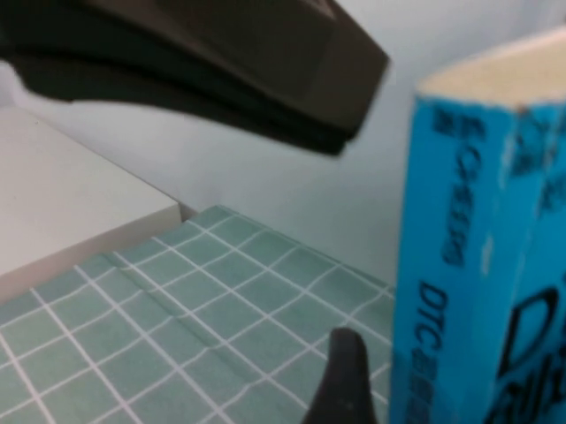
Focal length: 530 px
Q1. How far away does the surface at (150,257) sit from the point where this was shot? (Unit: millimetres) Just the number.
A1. 502

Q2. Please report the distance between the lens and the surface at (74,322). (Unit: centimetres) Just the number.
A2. 42.7

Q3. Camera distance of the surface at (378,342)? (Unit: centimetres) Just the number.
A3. 38.0

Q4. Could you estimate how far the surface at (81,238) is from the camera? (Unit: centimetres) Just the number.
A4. 55.2

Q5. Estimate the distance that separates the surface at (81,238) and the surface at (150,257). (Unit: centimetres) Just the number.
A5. 9.8

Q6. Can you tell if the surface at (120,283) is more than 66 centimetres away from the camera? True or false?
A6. False

